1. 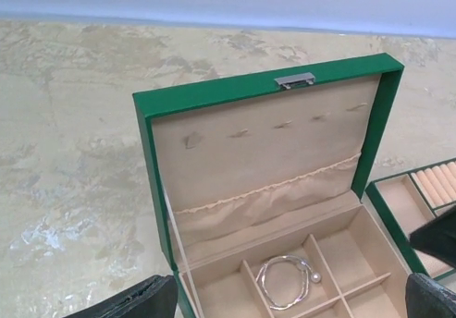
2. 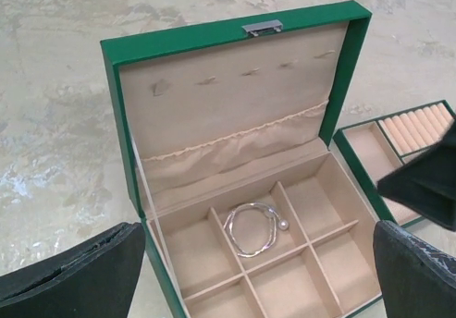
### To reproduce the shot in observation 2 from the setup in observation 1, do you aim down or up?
down

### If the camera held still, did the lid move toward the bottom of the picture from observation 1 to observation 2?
no

